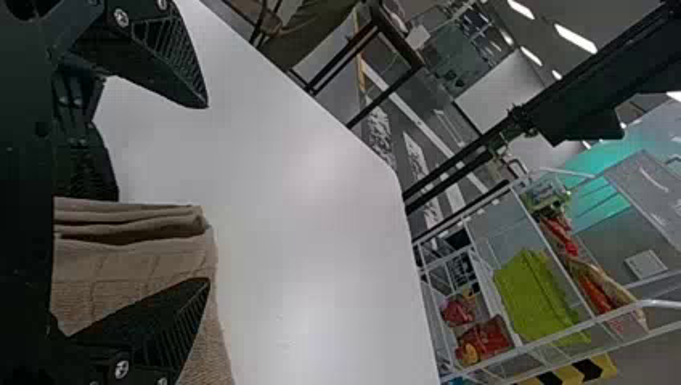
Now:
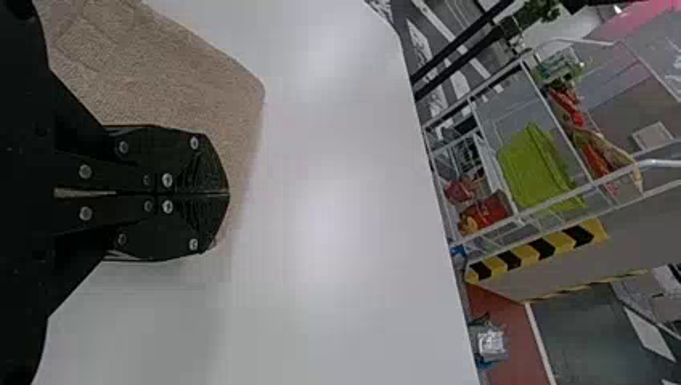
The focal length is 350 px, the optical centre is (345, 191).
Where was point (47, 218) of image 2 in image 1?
on the gripper
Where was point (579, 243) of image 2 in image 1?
[587, 377]
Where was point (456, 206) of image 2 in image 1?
[454, 329]
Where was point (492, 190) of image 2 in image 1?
[490, 313]
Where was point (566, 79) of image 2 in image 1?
[555, 206]
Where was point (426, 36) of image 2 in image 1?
[421, 147]
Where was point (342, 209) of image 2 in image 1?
out of view
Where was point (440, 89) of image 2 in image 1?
[436, 200]
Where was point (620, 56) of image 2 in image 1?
[603, 185]
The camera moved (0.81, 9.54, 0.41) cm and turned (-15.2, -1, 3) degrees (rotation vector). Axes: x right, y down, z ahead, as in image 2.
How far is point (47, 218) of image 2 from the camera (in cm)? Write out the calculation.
Same point in image 1: it moves with the camera, so can't triangulate
Estimated depth ≈ 10.0 cm
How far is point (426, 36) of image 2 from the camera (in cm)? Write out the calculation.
Same point in image 1: (421, 147)
Lens distortion: small
With the camera's turn undone = (421, 147) rotated by (15.2, 1, -3) degrees = (428, 42)
Parallax in y = 42 - 36 = 6 px, too small to triangulate
Estimated depth ≈ 467.7 cm
